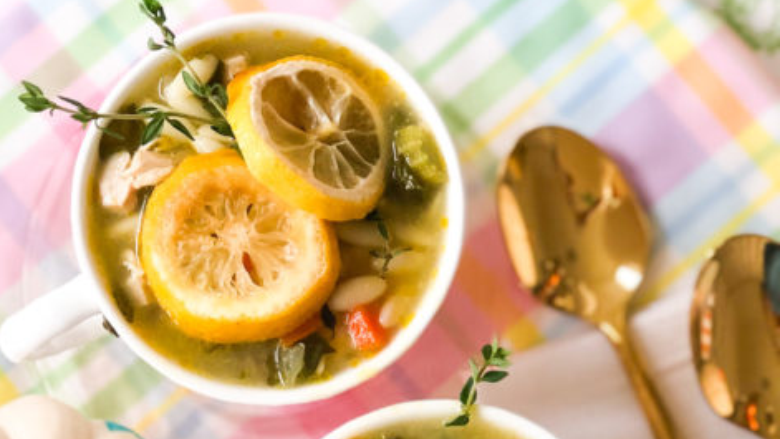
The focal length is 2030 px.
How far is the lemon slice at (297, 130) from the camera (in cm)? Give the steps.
Edge pixels: (319, 59), (320, 219)
Actual span ~ 4.0 cm
Span in pixels = sqrt((320 - 319)**2 + (219 - 59)**2) = 160 px
Distance = focal length * actual span / span in pixels = 2030 * 4.0 / 160 = 50.8 cm
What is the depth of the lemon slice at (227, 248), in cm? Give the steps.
Edge pixels: (138, 252), (339, 252)
Actual span ~ 5.0 cm
Span in pixels = 339 - 138 = 201 px
Distance = focal length * actual span / span in pixels = 2030 * 5.0 / 201 = 50.5 cm
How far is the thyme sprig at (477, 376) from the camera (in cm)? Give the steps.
Edge pixels: (503, 346), (447, 427)
Actual span ~ 2.3 cm
Span in pixels = sqrt((503 - 447)**2 + (427 - 346)**2) = 98 px
Distance = focal length * actual span / span in pixels = 2030 * 2.3 / 98 = 47.6 cm
